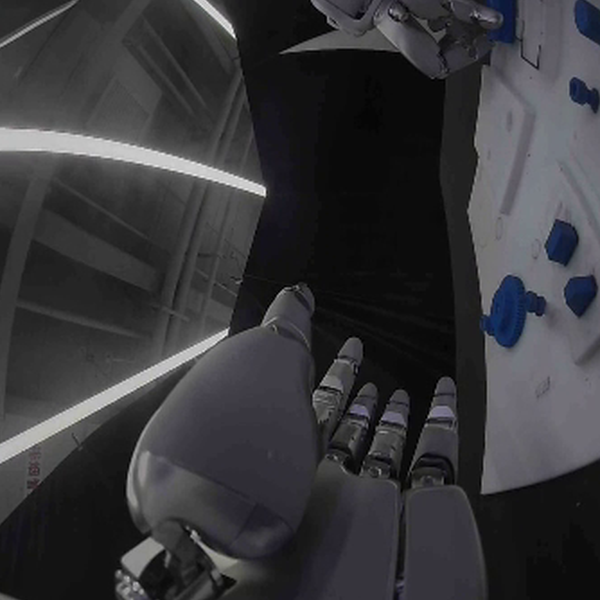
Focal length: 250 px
Input: camera to the spot at (484, 248) distance pls
In millimetres, please. Use a full sentence.
Output: The z-distance from the camera to the spot at (484, 248) is 226 mm.
Input: camera to the spot at (270, 65) distance pls
In millimetres, please. Use a full sentence.
Output: The z-distance from the camera to the spot at (270, 65) is 1119 mm.
Input: camera to the spot at (272, 45) distance pls
In millimetres, please. Use a full sentence.
Output: The z-distance from the camera to the spot at (272, 45) is 1022 mm.
Input: camera to the spot at (340, 238) distance pls
In millimetres, please. Use a full sentence.
Output: The z-distance from the camera to the spot at (340, 238) is 1479 mm.
Input: camera to the spot at (281, 60) distance pls
In millimetres, please. Use a full sentence.
Output: The z-distance from the camera to the spot at (281, 60) is 1075 mm.
Input: camera to the spot at (304, 35) distance pls
In millimetres, please. Use a full sentence.
Output: The z-distance from the camera to the spot at (304, 35) is 932 mm.
